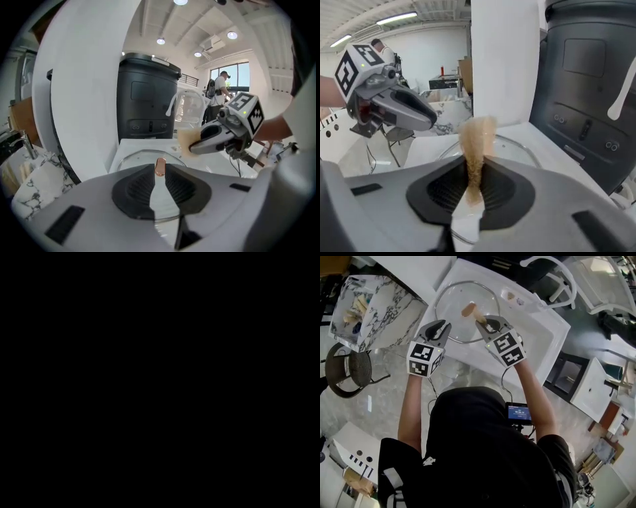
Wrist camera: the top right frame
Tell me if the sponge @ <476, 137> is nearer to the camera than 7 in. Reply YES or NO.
YES
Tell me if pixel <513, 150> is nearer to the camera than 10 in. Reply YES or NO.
NO
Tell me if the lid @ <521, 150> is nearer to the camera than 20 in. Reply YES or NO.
YES
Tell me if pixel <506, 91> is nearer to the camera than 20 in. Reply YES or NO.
YES
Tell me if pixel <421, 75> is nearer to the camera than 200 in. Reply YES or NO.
YES
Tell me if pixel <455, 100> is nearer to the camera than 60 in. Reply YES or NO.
YES
